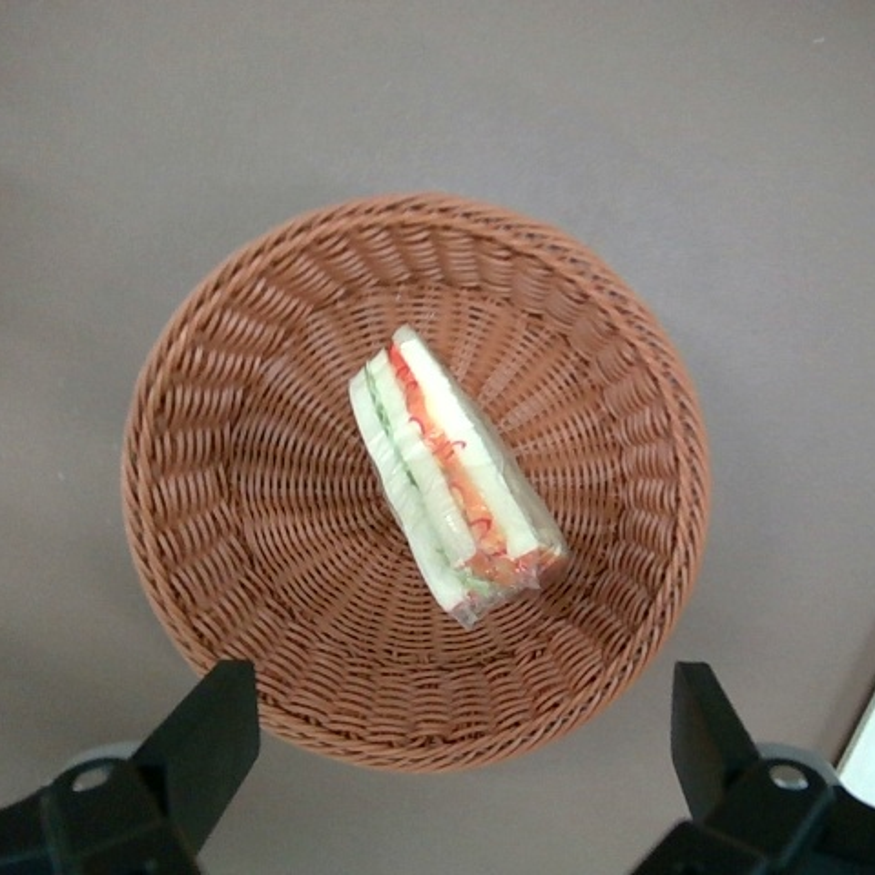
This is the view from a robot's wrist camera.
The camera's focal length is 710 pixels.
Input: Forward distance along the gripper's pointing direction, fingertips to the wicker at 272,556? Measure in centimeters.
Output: 23.0 cm.
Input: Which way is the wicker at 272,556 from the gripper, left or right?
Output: Left.
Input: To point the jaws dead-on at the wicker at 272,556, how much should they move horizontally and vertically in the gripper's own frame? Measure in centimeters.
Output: 12.8 cm left, 4.8 cm down.
